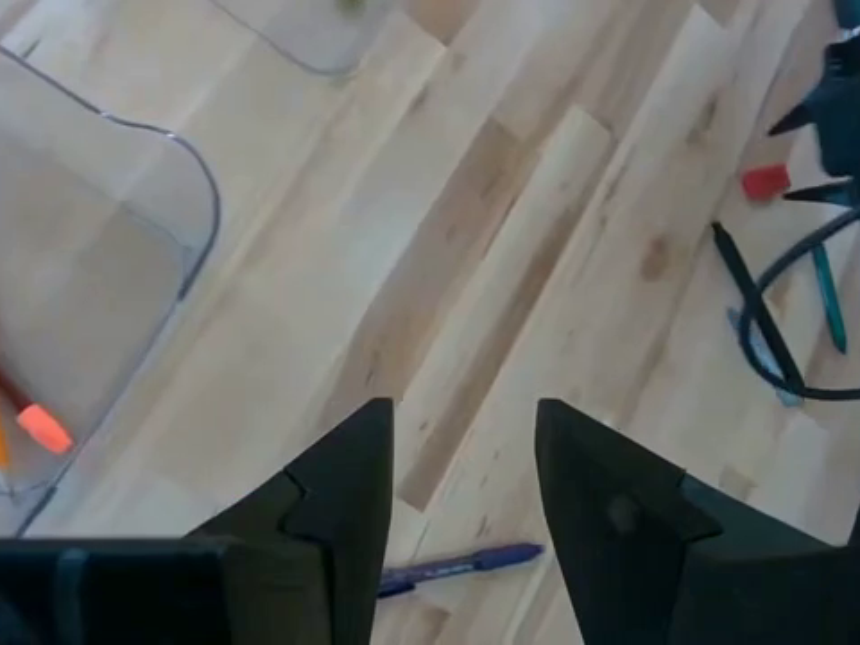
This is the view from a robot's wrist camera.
<question>Along the gripper's pointing direction, how far is the fingertip plane from the blue pen located at (461, 565) in cm? Tell me briefly.</question>
<answer>That'd be 16.9 centimeters.</answer>
<question>My hand camera: how far up or down to the blue pen located at (461, 565) from my aim in cm? Tell me briefly.</question>
<answer>18.6 centimeters down in the wrist view.</answer>
